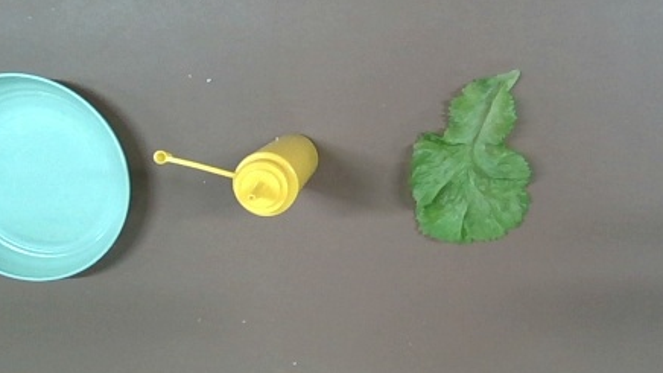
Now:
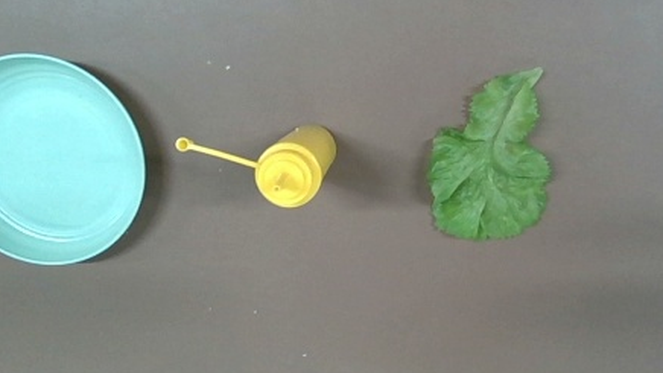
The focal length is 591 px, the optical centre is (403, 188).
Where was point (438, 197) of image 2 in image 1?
[420, 201]
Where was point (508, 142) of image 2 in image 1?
[488, 144]
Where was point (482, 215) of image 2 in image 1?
[465, 218]
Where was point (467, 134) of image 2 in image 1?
[447, 138]
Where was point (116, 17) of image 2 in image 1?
[97, 34]
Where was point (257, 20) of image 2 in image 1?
[236, 32]
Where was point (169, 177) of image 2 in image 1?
[153, 190]
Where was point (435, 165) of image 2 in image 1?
[416, 170]
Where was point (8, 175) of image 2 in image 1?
out of view
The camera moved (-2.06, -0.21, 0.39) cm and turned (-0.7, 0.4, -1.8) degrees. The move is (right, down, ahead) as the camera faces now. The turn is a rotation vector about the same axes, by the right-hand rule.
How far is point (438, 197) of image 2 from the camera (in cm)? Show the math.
Match in image 1: (420, 201)
Lens distortion: small
Without the rotation = (420, 201) rotated by (0.7, -0.4, 1.8) degrees = (416, 194)
Disparity in x = 416 - 438 = -22 px
Pixels from centre = 416 - 403 = 13 px
Depth = (focal length · move right - pixels from centre · move ahead) / disparity = (591 · (-2.06) - 13 · 0.39) / (-22) = (-1217.46 - 5.07) / (-22) = -1222.53 / (-22) = 55.6 cm
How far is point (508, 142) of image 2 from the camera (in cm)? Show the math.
Match in image 1: (488, 144)
Lens distortion: small
Without the rotation = (488, 144) rotated by (0.7, -0.4, 1.8) degrees = (485, 139)
Disparity in x = 485 - 508 = -23 px
Pixels from centre = 485 - 403 = 82 px
Depth = (focal length · move right - pixels from centre · move ahead) / disparity = (591 · (-2.06) - 82 · 0.39) / (-23) = (-1217.46 - 31.98) / (-23) = -1249.44 / (-23) = 54.3 cm
